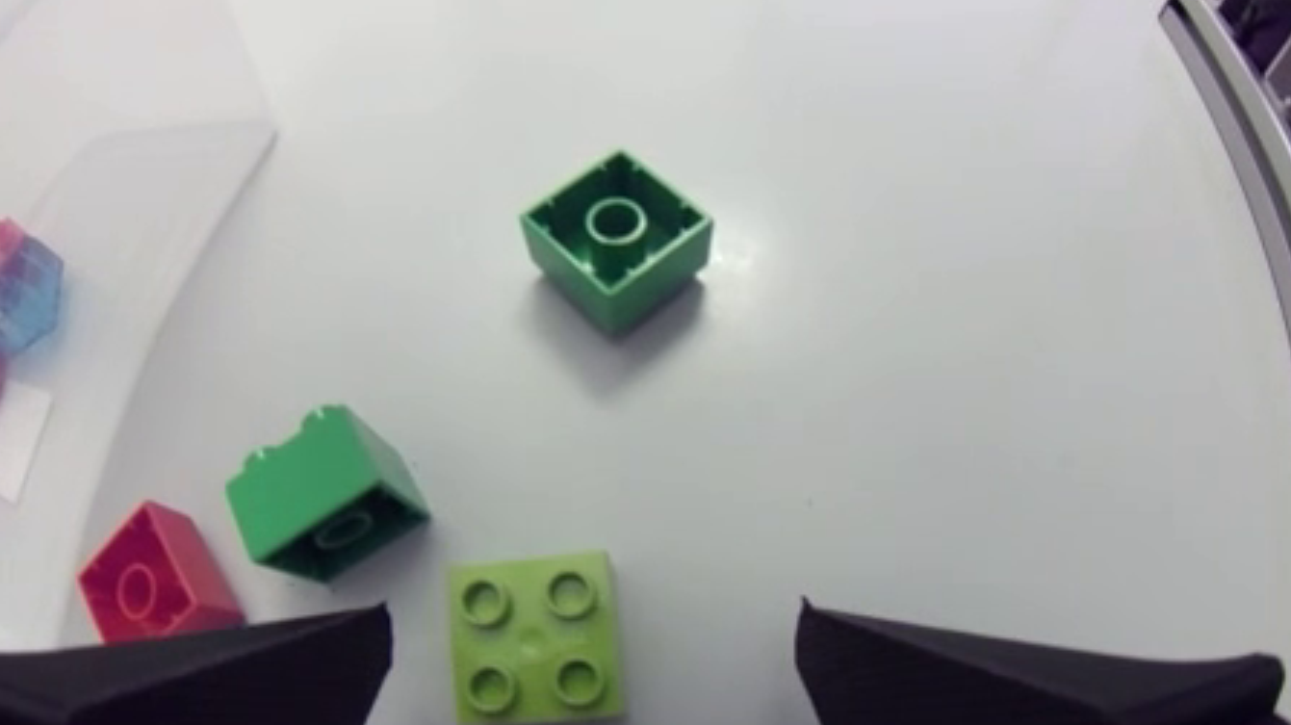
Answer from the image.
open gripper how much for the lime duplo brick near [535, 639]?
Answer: 0.031 m.
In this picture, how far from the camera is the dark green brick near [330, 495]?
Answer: 0.116 m.
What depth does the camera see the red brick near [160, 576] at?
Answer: 0.126 m.
